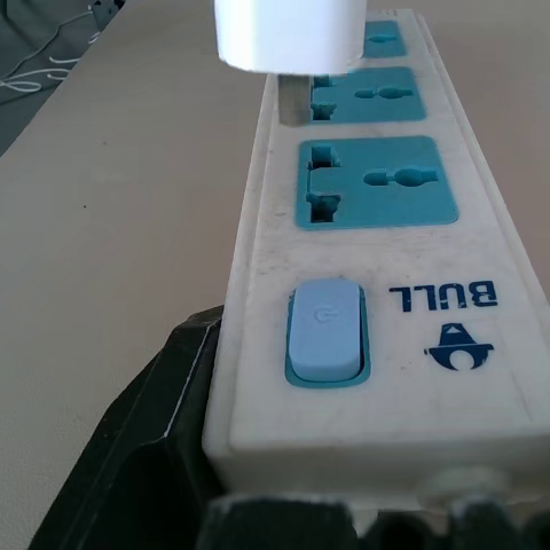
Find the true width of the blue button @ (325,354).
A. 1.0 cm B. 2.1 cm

A

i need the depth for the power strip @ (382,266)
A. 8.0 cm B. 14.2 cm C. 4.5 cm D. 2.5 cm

A

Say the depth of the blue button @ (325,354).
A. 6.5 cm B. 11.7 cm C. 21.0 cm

A

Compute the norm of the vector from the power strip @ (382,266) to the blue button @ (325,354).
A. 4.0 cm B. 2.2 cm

B

